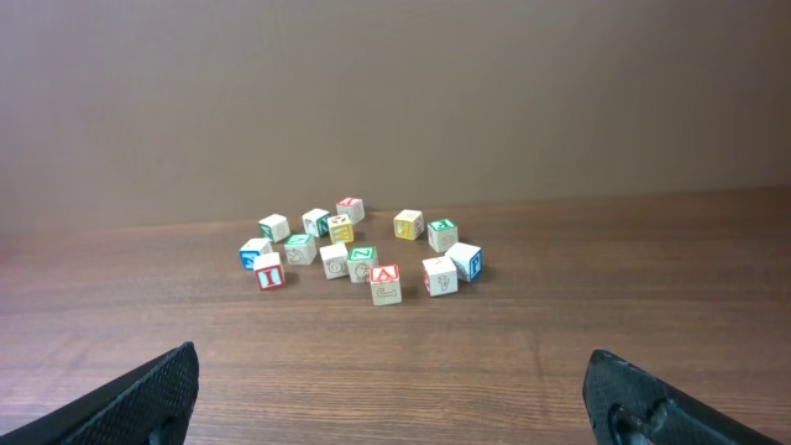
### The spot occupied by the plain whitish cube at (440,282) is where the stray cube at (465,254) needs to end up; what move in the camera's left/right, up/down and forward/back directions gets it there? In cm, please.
3.0 centimetres to the left, then 2.8 centimetres down, then 2.1 centimetres back

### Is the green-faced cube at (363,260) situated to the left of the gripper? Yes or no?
yes

